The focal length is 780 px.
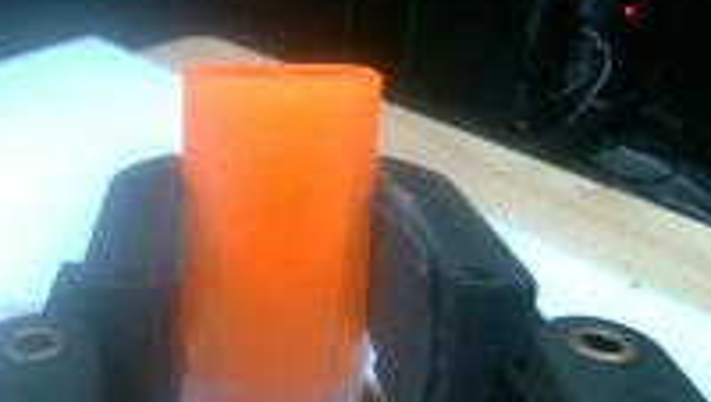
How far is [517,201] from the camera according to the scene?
0.40 m

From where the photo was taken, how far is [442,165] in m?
0.42

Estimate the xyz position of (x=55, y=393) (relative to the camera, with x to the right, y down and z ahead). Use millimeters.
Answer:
(-25, 16, 60)

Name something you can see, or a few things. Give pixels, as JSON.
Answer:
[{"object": "highlighter", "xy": [279, 257]}]

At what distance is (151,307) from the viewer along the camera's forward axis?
71 mm

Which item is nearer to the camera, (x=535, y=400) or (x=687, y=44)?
(x=535, y=400)

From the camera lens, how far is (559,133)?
1.83 m

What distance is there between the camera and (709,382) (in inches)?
10.61

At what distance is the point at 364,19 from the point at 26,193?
1.23 m

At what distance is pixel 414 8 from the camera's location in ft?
5.09

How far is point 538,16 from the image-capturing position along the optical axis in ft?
5.68

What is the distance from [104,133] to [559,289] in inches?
9.41

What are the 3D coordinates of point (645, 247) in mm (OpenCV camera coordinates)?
(125, 20, 369)

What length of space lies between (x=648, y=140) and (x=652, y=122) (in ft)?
0.14

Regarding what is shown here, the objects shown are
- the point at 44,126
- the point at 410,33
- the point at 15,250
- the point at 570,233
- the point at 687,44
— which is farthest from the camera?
the point at 687,44

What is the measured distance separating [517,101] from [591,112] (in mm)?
220

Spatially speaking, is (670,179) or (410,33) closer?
(410,33)

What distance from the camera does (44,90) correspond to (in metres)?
0.45
